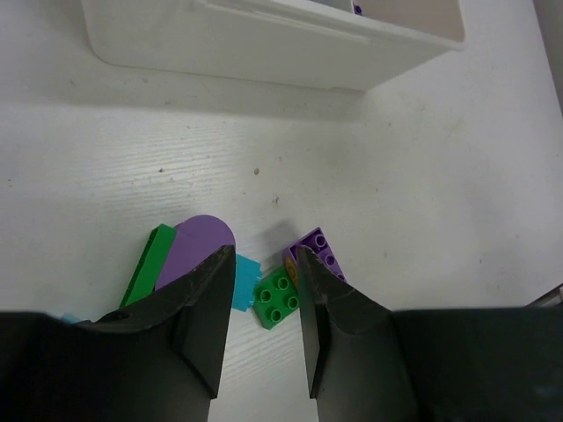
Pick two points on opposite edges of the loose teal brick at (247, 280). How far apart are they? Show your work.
True span: about 3.2 cm
Edge pixels: (245, 311), (249, 259)
Apparent span = sqrt((249 - 245)^2 + (311 - 259)^2) = 52 px
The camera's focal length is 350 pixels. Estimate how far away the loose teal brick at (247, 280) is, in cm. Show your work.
Distance = focal length * true span / apparent span = 350 * 3.2 / 52 = 21.5 cm
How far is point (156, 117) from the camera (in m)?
0.230
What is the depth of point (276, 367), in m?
0.248
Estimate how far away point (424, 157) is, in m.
0.364
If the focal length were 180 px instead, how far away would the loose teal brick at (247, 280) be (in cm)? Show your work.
Distance = focal length * true span / apparent span = 180 * 3.2 / 52 = 11.1 cm
